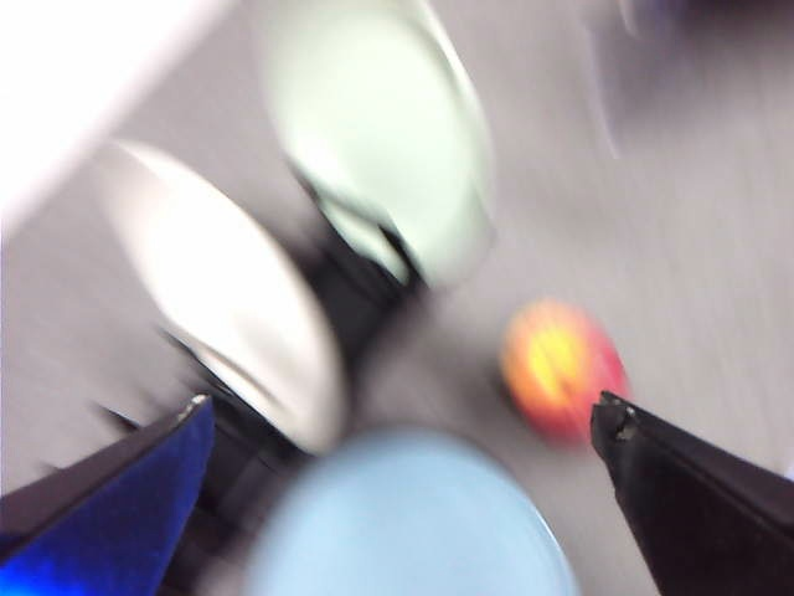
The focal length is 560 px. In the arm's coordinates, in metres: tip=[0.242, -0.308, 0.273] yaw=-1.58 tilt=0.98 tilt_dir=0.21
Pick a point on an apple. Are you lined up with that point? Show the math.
Apple: pixel (561, 368)
Where the gripper would land if lowered straight down: (542, 574)
Gap right in the image ≈ 0.033 m
Gap up in the image ≈ 0.099 m
Image right, in the arm's axes = (cos(yaw), sin(yaw)) = (cos(-1.58), sin(-1.58)) = (-0.009, -1.000)
Image up, in the arm's axes = (-sin(yaw), cos(yaw)) = (1.000, -0.009)
Move = gap right × image right + gap up × image up = 0.033 × (-0.009, -1.000) + 0.099 × (1.000, -0.009) = (0.099, -0.034) m
Target = tip + move = (0.242, -0.308) + (0.099, -0.034) = (0.341, -0.342) m
Distance to move = √(0.099² + (-0.034)²) = 0.105 m
Lined up (within 0.02 m)? 0.105 ≥ 0.02, so no
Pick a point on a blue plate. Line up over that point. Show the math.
Blue plate: pixel (410, 523)
Where the gripper would land if lowered straight down: (542, 574)
Gap right in the image ≈ -0.082 m
Gap up in the image ≈ 0.032 m
Image right, in the arm's axes = (cos(yaw), sin(yaw)) = (cos(-1.58), sin(-1.58)) = (-0.009, -1.000)
Image up, in the arm's axes = (-sin(yaw), cos(yaw)) = (1.000, -0.009)
Move = gap right × image right + gap up × image up = -0.082 × (-0.009, -1.000) + 0.032 × (1.000, -0.009) = (0.033, 0.082) m
Target = tip + move = (0.242, -0.308) + (0.033, 0.082) = (0.275, -0.226) m
Distance to move = √(0.033² + 0.082²) = 0.088 m
Lined up to begin with (within 0.02 m)? 0.088 ≥ 0.02, so no
